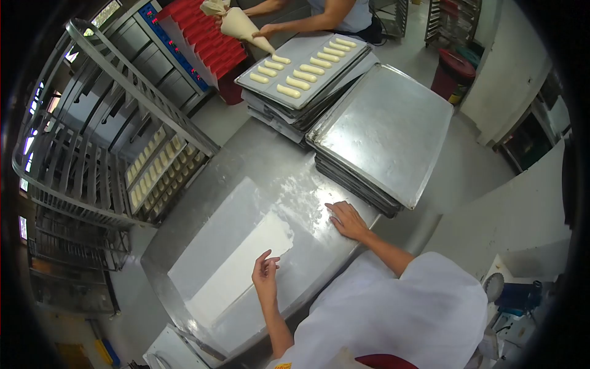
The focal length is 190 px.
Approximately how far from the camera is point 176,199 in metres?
0.781

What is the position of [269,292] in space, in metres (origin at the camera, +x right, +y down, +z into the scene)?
(-0.047, 0.263, 0.388)

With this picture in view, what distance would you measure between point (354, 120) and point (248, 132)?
481 mm

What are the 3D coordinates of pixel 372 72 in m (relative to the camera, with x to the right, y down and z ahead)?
(0.306, -0.403, 0.560)

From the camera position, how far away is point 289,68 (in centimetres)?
59.1

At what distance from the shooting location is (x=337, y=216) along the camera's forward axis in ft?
1.802

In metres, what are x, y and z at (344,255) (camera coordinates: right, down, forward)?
(0.173, 0.232, 0.543)

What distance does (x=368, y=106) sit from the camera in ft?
1.707

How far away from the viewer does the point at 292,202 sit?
64.7 centimetres

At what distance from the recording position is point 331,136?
511 millimetres

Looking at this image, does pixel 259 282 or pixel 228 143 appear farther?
pixel 228 143

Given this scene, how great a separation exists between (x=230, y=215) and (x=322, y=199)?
34.3 centimetres

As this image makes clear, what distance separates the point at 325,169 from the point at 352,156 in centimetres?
15.5

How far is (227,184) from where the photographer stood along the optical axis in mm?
736

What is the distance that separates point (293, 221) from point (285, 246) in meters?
0.089

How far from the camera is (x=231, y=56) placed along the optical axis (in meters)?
1.369

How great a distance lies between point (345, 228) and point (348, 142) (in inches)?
9.92

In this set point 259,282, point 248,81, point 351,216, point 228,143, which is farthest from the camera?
point 228,143

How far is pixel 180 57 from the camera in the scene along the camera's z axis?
4.622ft

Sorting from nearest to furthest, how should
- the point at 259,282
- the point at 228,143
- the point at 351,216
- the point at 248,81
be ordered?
the point at 259,282 < the point at 351,216 < the point at 248,81 < the point at 228,143

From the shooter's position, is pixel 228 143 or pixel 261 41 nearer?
pixel 261 41

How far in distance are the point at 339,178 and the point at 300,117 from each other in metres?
0.230
